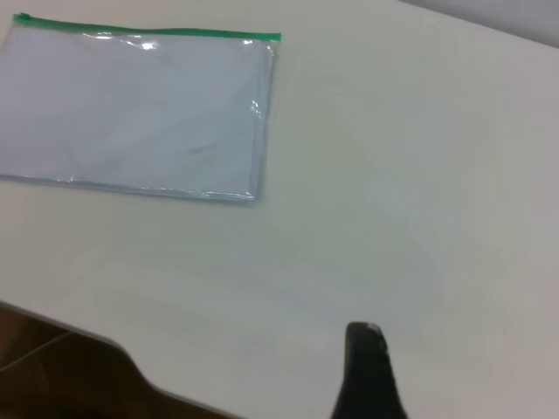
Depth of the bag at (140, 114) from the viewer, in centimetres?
57.7 centimetres
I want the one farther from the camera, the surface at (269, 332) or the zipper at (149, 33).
The zipper at (149, 33)
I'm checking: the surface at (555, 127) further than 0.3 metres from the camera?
Yes
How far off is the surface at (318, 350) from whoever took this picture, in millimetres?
458 millimetres
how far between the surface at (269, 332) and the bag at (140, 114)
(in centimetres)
27.8 centimetres
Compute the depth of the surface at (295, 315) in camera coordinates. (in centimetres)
47.2 centimetres
